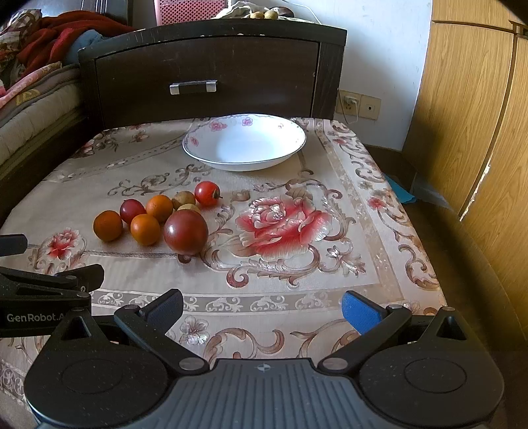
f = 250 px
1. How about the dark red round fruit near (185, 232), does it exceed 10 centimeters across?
No
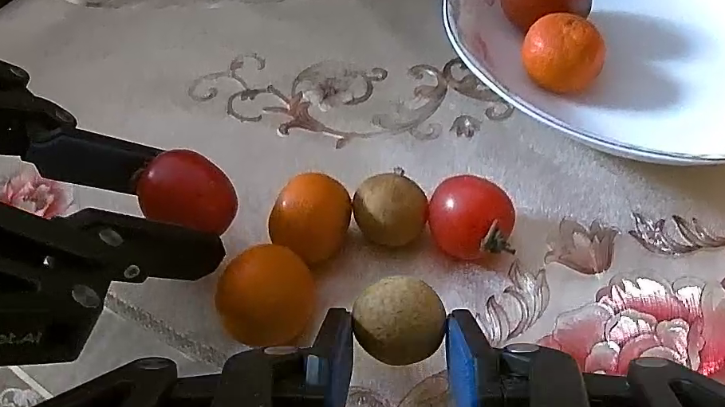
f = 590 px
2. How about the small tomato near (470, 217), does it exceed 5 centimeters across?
No
